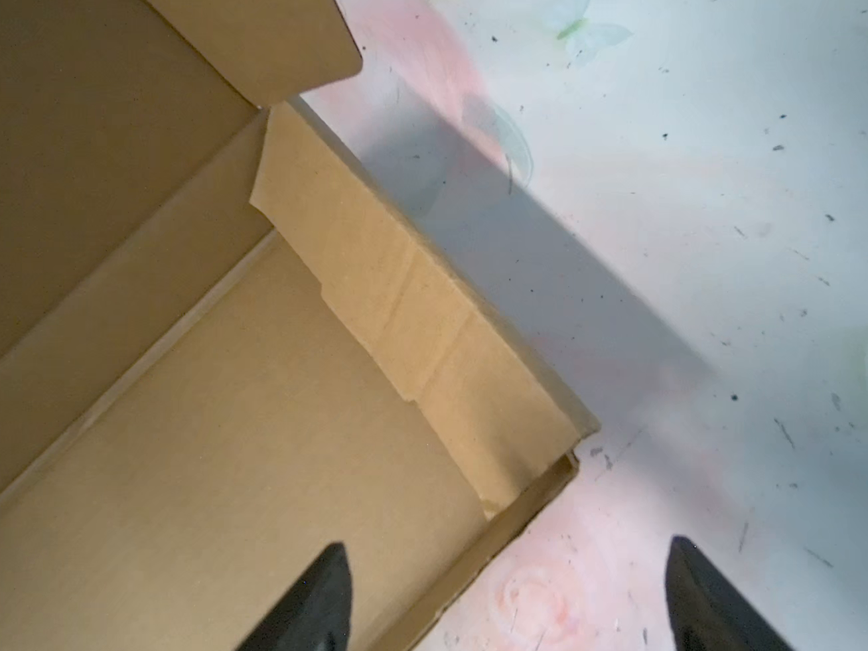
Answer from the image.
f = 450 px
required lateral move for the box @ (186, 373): left
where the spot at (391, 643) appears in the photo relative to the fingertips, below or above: below
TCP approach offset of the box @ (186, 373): 109 mm
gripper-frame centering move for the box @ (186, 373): left by 146 mm, down by 33 mm
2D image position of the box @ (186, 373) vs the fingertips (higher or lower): higher
